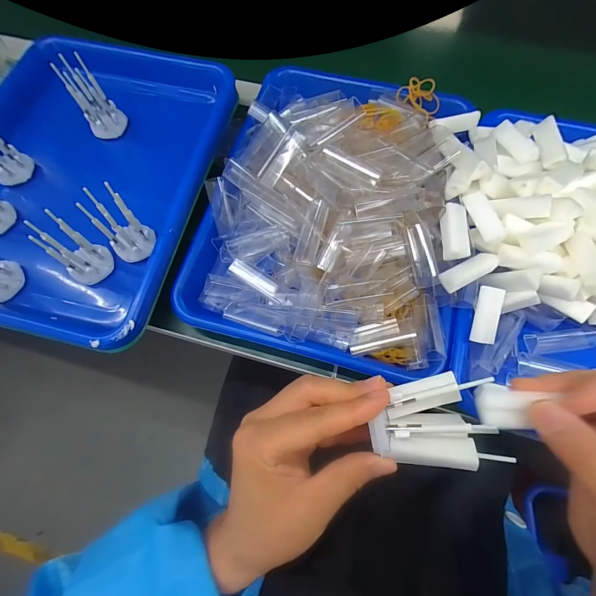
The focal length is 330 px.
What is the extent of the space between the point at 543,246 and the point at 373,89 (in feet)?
0.847

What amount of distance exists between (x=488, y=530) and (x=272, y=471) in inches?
11.07

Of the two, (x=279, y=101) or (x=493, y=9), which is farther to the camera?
(x=493, y=9)

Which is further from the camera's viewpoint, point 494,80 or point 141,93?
point 494,80

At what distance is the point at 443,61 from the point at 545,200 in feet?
2.406

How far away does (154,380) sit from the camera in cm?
130.1

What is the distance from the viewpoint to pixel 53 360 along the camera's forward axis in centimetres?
123.1

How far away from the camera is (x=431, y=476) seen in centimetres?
34.0

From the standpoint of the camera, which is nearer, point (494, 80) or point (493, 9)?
point (493, 9)

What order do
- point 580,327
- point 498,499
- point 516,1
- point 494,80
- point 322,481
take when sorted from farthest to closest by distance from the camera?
point 494,80
point 516,1
point 498,499
point 580,327
point 322,481

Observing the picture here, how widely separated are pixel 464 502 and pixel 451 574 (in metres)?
0.065

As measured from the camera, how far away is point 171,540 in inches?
7.85

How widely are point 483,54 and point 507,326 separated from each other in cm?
79.8

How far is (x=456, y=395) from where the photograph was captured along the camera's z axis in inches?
7.86

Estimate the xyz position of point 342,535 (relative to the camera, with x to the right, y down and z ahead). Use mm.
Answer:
(37, 201, 276)

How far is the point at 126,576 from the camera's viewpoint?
0.650 ft

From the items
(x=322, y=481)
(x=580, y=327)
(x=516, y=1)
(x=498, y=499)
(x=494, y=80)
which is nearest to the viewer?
(x=322, y=481)

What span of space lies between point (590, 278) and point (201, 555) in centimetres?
33.3

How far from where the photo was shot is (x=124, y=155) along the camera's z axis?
38.4 cm

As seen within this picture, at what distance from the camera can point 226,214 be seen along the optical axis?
0.316m

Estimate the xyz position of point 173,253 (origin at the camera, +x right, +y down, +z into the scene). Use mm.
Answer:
(-119, -42, 313)

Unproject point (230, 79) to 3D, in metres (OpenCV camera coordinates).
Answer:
(-0.077, -0.247, 0.370)

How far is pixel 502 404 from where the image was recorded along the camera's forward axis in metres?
0.178
